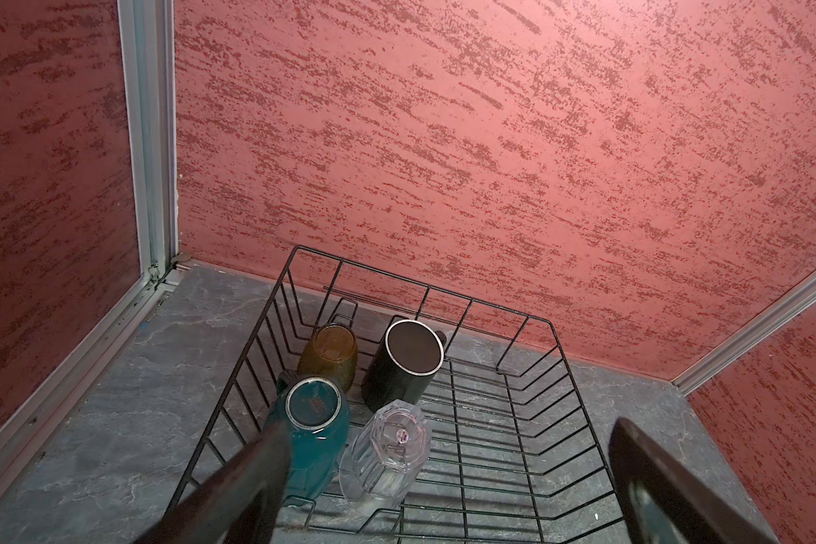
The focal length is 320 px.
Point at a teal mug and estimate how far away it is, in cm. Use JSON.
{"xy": [314, 432], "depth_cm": 27.5}
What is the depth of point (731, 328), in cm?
78.5
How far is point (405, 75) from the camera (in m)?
0.401
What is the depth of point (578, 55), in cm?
40.1
